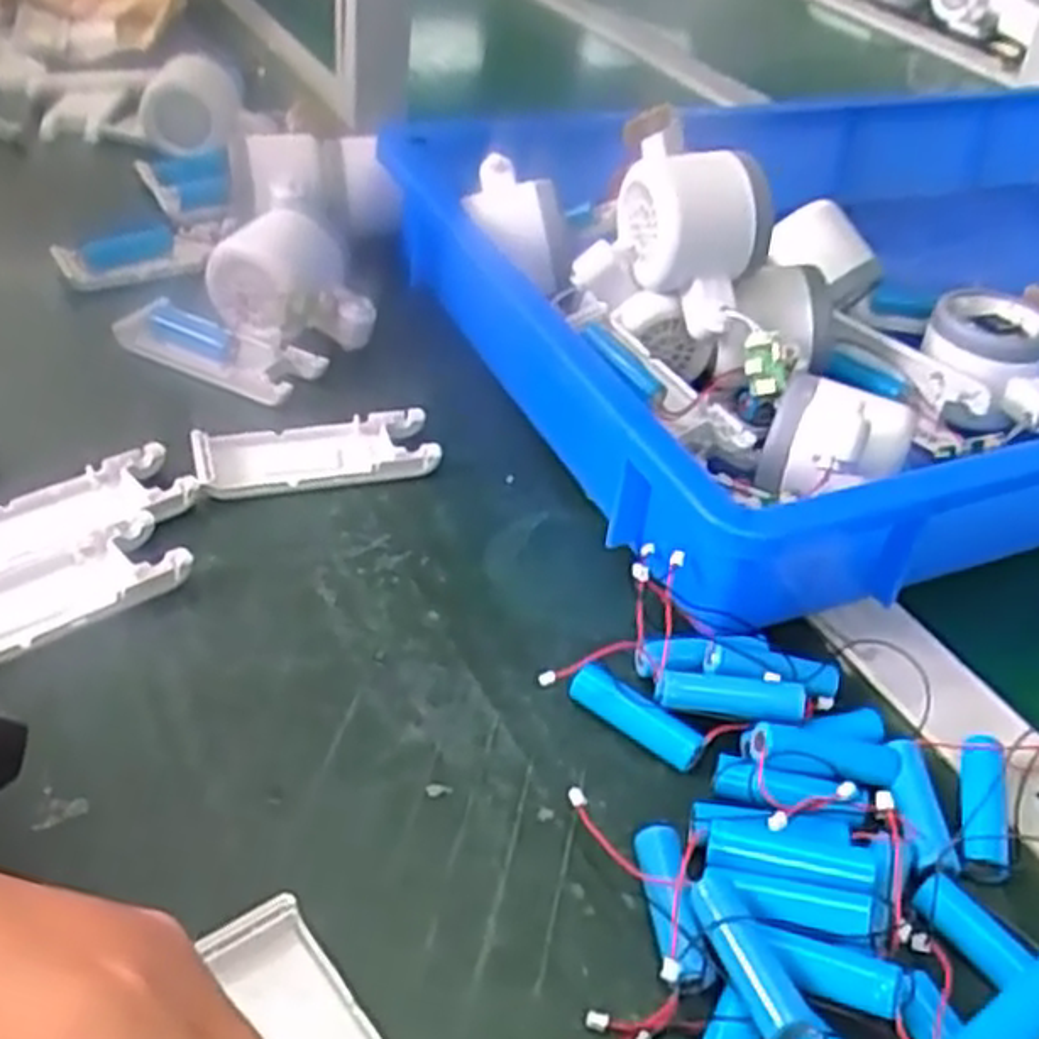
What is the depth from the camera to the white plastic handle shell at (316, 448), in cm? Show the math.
Opposite edges: (195, 471), (440, 446)
Physical size across the line of sight ≈ 11.1 cm
Size in pixels = √((440 − 195)² + (471 − 446)²) = 246 px
Focal length ≈ 1090 px
Depth = focal length × physical size ÷ size in pixels = 1090 × 11.1 ÷ 246 = 49.2 cm
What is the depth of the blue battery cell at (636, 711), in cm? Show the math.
Opposite edges: (575, 675), (698, 758)
Physical size across the line of sight ≈ 5.3 cm
Size in pixels = √((698 − 575)² + (758 − 675)²) = 148 px
Depth = focal length × physical size ÷ size in pixels = 1090 × 5.3 ÷ 148 = 39.0 cm
